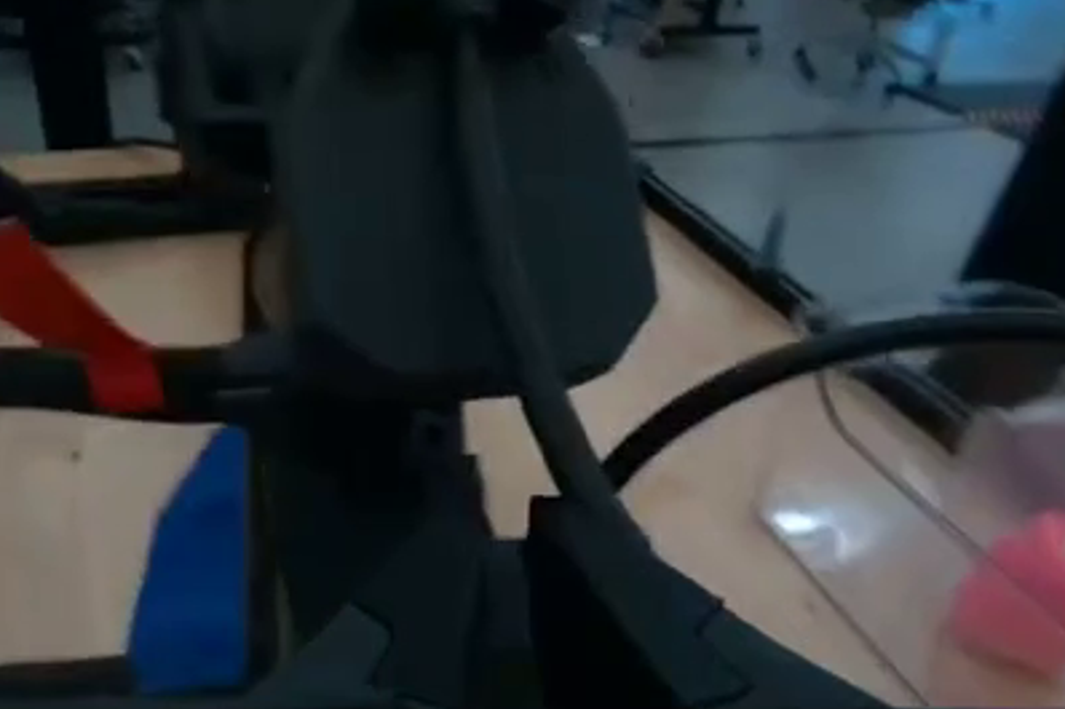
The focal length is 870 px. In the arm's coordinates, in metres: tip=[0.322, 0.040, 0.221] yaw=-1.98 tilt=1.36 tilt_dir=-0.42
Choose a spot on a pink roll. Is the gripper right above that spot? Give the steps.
Pink roll: pixel (1058, 581)
Where the gripper would land: below the image
Offset right in the image ~ 0.256 m
Offset up in the image ~ 0.167 m
Image right, in the arm's axes = (cos(yaw), sin(yaw)) = (cos(-1.98), sin(-1.98)) = (-0.398, -0.917)
Image up, in the arm's axes = (-sin(yaw), cos(yaw)) = (0.917, -0.398)
Move = offset right * image right + offset up * image up = 0.256 * (-0.398, -0.917) + 0.167 * (0.917, -0.398) = (0.051, -0.301) m
Target = tip + move = (0.322, 0.040) + (0.051, -0.301) = (0.373, -0.261) m
Distance to move = sqrt(0.051**2 + (-0.301)**2) = 0.305 m
Lined up (within 0.02 m)? 0.305 >= 0.02, so no
